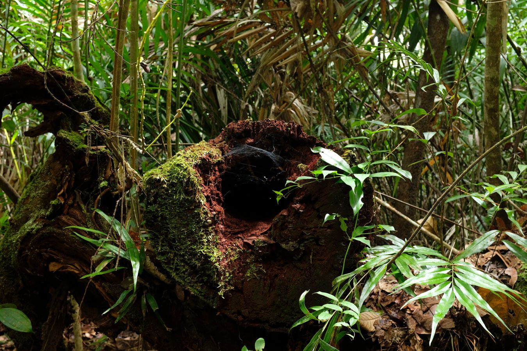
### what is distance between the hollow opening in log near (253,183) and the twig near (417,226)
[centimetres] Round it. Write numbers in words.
Fifty-three centimetres.

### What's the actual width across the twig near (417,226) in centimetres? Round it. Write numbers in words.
One centimetre.

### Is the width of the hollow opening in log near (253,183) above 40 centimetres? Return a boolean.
False

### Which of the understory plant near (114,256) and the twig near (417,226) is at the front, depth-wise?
The understory plant.

